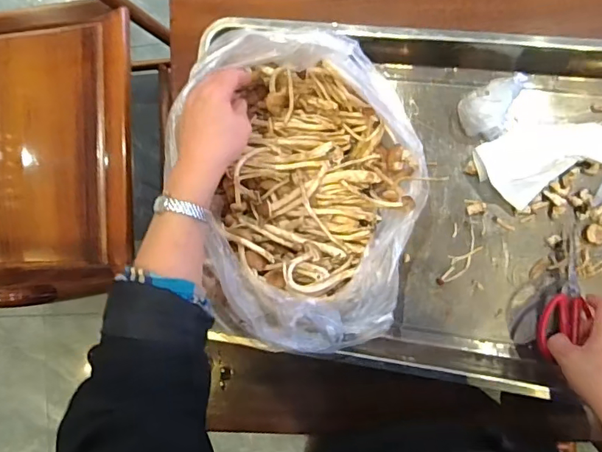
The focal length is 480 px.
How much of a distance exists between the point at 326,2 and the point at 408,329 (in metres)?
0.43

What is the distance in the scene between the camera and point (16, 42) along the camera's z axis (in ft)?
3.33

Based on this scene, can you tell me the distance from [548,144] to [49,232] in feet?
3.10

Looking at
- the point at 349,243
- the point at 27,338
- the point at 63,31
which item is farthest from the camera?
the point at 27,338

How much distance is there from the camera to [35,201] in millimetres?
1030

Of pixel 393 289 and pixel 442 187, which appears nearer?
pixel 393 289

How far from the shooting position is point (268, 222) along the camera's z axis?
1.797ft

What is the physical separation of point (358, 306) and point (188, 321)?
20.0 centimetres

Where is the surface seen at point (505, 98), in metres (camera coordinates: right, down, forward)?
(0.230, -0.143, 0.536)

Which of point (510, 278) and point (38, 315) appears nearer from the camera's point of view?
point (510, 278)

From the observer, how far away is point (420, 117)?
59.6 centimetres

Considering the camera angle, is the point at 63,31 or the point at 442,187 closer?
the point at 442,187

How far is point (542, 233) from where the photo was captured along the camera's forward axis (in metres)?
0.57

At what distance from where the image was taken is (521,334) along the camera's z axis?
56.9 cm

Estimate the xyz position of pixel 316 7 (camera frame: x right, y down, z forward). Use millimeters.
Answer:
(21, -284, 623)

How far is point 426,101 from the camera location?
23.47 inches

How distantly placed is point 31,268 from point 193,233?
0.77 metres

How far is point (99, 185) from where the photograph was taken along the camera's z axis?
3.274 feet

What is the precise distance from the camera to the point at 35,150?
3.347 ft

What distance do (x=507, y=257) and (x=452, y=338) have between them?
117 mm

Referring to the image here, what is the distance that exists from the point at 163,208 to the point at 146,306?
87 mm

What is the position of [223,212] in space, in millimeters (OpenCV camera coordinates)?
(-90, -16, 556)

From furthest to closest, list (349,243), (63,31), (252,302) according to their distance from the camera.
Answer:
(63,31) → (349,243) → (252,302)
